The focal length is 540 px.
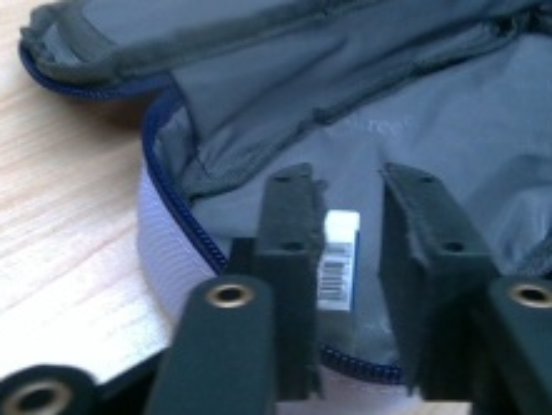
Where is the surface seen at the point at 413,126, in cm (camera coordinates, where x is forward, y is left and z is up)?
(20.8, -5.3, 3.2)

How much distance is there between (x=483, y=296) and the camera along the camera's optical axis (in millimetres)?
72

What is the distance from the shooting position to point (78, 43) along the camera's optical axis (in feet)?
0.62

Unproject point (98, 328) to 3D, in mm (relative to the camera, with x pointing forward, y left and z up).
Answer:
(160, 51, -35)

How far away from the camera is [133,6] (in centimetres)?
20.8

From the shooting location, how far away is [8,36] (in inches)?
9.20

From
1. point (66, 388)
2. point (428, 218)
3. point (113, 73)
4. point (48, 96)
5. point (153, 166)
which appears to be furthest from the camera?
point (48, 96)

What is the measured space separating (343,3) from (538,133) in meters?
0.09

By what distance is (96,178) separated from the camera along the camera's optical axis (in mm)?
191

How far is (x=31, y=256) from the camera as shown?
0.566 feet

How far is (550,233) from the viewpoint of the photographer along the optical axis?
171mm

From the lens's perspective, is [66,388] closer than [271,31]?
Yes

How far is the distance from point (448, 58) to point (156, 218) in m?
0.15

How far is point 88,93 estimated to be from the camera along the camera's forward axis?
166 millimetres

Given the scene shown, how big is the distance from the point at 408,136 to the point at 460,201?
0.115ft

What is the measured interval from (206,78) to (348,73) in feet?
0.20

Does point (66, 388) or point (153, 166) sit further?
point (153, 166)

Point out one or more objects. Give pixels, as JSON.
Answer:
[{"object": "barcode label", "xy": [335, 256]}]
